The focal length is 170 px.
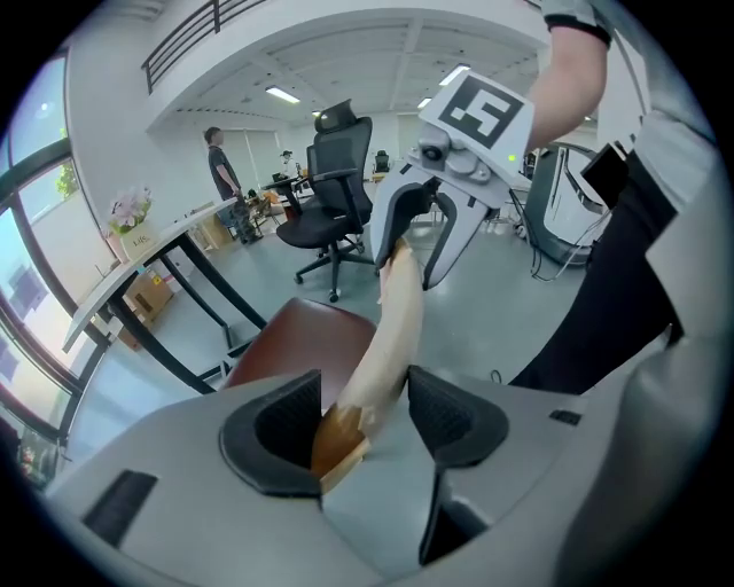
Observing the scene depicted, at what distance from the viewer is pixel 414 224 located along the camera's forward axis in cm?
188.9

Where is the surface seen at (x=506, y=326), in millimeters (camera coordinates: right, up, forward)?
(859, -225, 845)

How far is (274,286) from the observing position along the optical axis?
4.500 feet

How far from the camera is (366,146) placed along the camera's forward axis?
0.829 meters

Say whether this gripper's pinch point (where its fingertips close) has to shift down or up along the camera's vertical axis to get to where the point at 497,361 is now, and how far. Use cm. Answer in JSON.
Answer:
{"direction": "down", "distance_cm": 32.5}

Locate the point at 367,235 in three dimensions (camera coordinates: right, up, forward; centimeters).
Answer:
(4.8, 54.3, 171.0)

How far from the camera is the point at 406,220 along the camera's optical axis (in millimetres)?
200

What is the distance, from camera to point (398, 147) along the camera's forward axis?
4703mm

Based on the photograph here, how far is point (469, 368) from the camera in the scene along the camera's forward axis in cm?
72.3

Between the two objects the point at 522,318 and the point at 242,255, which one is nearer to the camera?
the point at 522,318

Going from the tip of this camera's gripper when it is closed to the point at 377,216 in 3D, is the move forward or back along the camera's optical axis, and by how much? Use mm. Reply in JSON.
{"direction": "forward", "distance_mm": 60}

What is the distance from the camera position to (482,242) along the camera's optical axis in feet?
4.879

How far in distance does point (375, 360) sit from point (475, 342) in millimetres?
978

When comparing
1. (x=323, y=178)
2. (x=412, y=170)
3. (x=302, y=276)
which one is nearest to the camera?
(x=412, y=170)

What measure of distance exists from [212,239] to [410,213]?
147.14 inches

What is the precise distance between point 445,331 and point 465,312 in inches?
8.00

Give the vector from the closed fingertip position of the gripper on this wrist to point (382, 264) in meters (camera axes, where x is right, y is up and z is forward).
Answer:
(0.012, 0.079, 0.065)

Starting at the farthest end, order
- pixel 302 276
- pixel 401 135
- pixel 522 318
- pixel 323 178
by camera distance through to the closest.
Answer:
pixel 401 135 > pixel 302 276 > pixel 522 318 > pixel 323 178

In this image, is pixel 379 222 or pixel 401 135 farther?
pixel 401 135

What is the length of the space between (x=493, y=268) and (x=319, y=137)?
169.8cm

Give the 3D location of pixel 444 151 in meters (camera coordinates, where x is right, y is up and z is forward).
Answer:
(0.070, 0.117, 0.116)

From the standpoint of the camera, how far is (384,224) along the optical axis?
16.6 cm

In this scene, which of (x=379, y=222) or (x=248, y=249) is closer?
(x=379, y=222)

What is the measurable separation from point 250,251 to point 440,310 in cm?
229.6

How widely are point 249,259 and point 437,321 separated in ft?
6.821

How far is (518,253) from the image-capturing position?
1.315 meters

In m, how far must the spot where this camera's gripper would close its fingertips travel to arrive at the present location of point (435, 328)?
0.906
